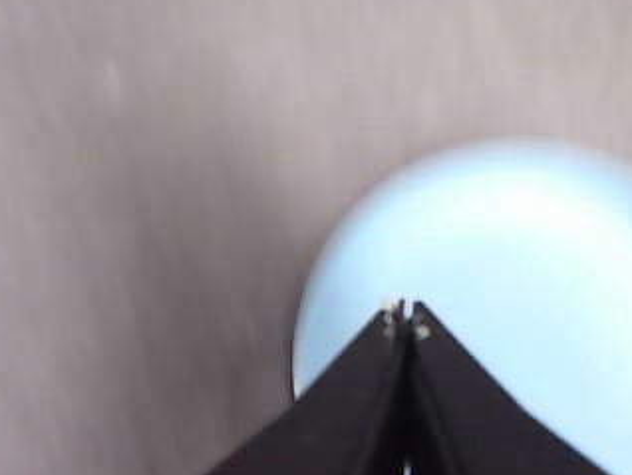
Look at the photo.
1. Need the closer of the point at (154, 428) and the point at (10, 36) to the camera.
point at (154, 428)
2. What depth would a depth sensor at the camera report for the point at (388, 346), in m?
0.114
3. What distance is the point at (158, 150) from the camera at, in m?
0.455
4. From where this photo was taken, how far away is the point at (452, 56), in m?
0.475
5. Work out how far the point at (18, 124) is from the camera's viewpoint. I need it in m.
0.466
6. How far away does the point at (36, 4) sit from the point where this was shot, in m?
0.503
